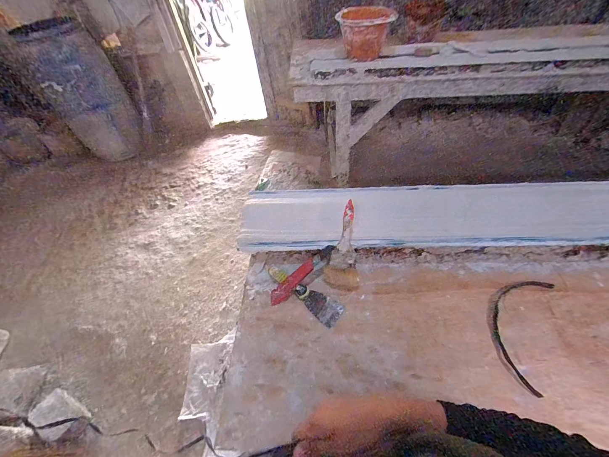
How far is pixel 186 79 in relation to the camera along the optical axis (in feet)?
7.074

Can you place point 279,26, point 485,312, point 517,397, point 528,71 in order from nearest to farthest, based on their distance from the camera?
point 517,397 < point 485,312 < point 528,71 < point 279,26

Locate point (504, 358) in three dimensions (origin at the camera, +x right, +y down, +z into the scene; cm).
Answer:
(38.0, 24.7, 53.0)

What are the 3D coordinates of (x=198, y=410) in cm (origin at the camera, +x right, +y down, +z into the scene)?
(-45.8, 78.7, 121.0)

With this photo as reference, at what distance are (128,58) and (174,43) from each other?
363 millimetres

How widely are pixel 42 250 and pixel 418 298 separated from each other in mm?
2315

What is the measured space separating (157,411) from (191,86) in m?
2.165

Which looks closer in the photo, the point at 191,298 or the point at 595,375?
the point at 595,375

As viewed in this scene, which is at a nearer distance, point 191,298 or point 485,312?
point 485,312

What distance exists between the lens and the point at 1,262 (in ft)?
5.921

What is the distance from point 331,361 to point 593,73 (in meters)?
1.888

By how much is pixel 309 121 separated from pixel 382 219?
67.50 inches

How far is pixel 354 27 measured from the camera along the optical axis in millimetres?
1140

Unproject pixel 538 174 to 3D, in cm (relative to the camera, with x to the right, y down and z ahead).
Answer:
(166.7, -38.5, 199.1)

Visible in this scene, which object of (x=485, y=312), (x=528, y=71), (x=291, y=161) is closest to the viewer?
(x=485, y=312)

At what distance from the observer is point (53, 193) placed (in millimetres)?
2179

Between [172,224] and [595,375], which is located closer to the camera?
[595,375]

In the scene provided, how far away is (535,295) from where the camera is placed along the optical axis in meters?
0.610

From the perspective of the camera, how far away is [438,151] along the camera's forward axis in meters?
1.632

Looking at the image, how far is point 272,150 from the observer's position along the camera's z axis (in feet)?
7.591

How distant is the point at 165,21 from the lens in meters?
1.856

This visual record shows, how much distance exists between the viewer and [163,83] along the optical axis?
213.1 centimetres

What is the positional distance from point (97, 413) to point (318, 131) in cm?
211.7
